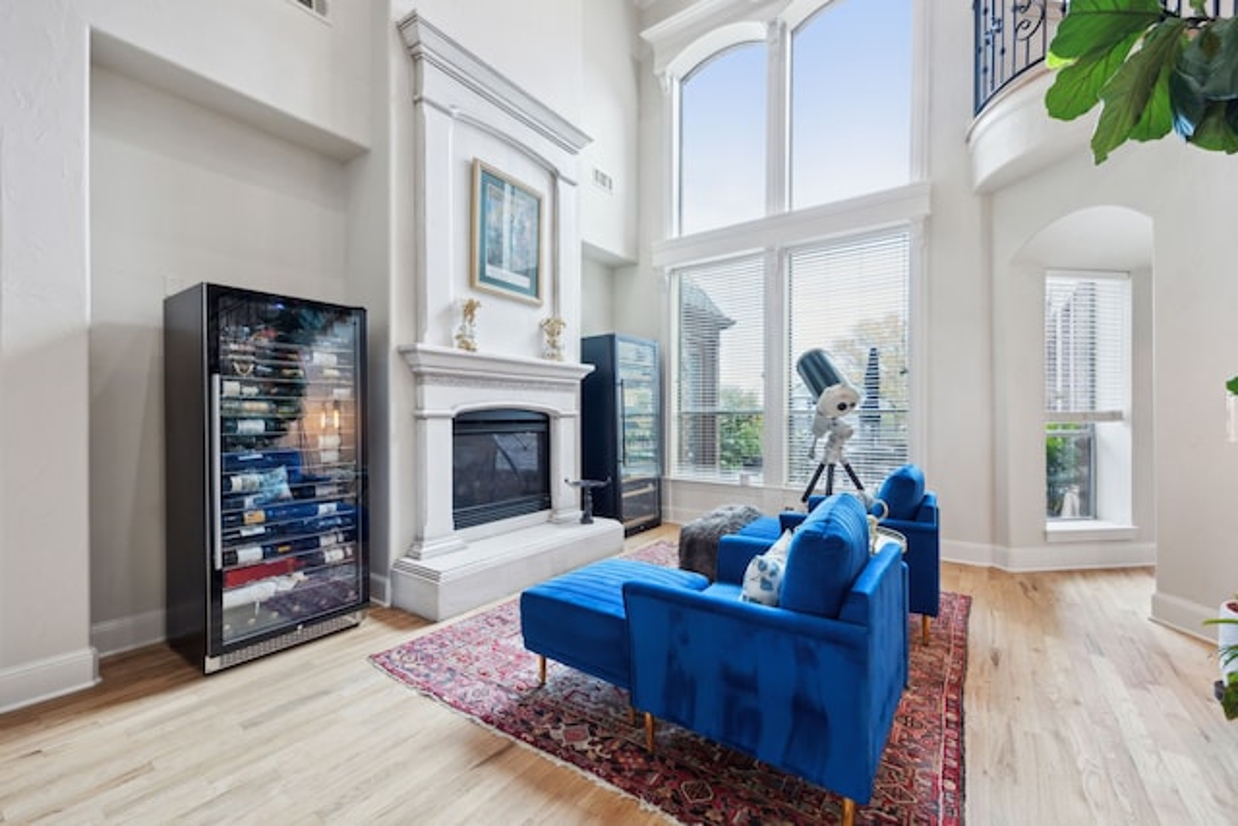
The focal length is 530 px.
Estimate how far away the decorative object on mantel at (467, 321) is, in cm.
357.2
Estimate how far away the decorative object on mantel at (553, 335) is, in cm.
428.1
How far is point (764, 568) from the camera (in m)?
1.794
